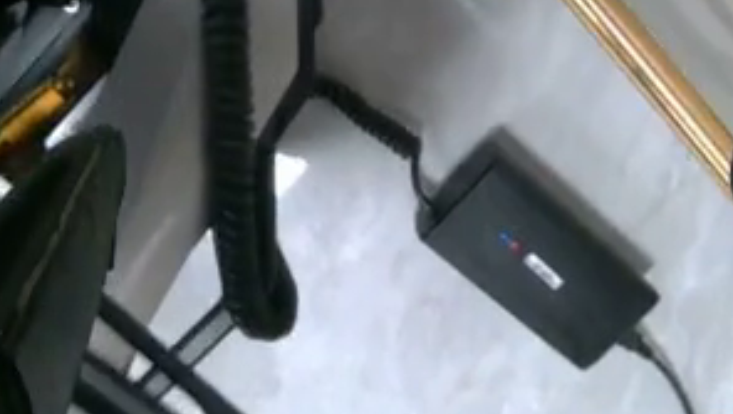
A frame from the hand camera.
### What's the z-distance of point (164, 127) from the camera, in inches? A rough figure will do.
It's 16 inches away.

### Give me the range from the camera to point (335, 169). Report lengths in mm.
Roughly 644 millimetres from the viewpoint.

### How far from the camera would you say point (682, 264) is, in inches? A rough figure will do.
27 inches.

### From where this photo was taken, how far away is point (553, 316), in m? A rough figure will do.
It's 0.69 metres away.

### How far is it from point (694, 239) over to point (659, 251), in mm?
~30 millimetres

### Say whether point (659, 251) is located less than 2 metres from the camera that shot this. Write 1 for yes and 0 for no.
1

